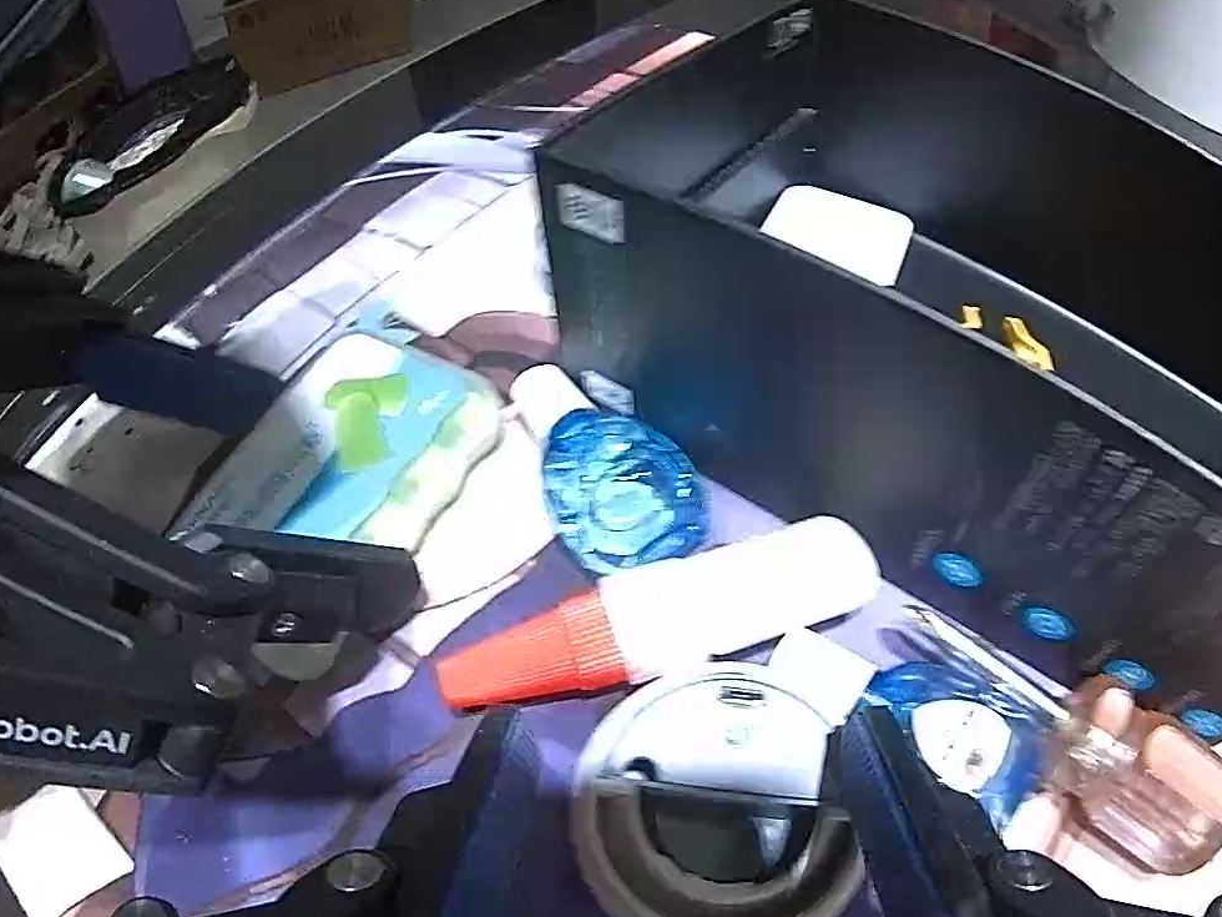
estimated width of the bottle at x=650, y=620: 2.1cm
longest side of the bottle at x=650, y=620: 8.9cm
